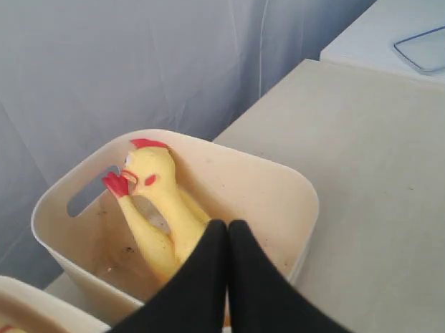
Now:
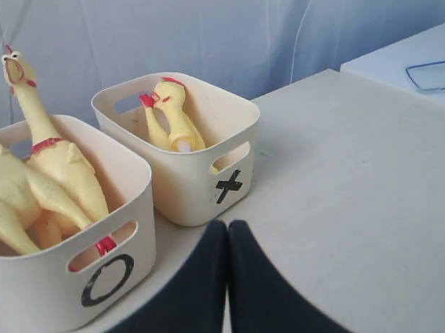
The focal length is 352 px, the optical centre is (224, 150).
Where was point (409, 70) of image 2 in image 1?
[398, 46]
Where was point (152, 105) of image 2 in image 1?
[128, 192]
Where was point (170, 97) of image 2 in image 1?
[155, 176]
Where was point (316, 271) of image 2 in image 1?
out of view
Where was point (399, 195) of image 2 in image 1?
out of view
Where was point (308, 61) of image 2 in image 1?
[277, 52]
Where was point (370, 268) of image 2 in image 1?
out of view
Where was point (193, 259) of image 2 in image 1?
on the gripper
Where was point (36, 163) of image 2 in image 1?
out of view
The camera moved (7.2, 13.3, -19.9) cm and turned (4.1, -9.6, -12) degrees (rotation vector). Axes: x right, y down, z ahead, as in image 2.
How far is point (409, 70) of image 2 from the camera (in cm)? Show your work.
Same point in image 1: (398, 46)
Lens distortion: small
Corrected for the turn = (398, 46) rotated by (-4.1, 9.6, 12) degrees = (493, 111)
Disparity in x = 493 - 409 = 84 px
Pixels from centre = 493 - 224 = 269 px
Depth = (focal length * move right - pixels from centre * move ahead) / disparity = (352 * 7.2 - 269 * (-19.9)) / 84 = (2534.4 - (-5353.1)) / 84 = 7887.5 / 84 = 93.9 cm
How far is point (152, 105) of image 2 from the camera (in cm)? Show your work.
Same point in image 1: (128, 192)
Lens distortion: small
Corrected for the turn = (128, 192) rotated by (-4.1, 9.6, 12) degrees = (179, 201)
Disparity in y = 201 - 105 = 96 px
Pixels from centre = 201 - 150 = 51 px
Depth = (focal length * move down - pixels from centre * move ahead) / disparity = (352 * 13.3 - 51 * (-19.9)) / 96 = (4681.6 - (-1014.9)) / 96 = 5696.5 / 96 = 59.3 cm
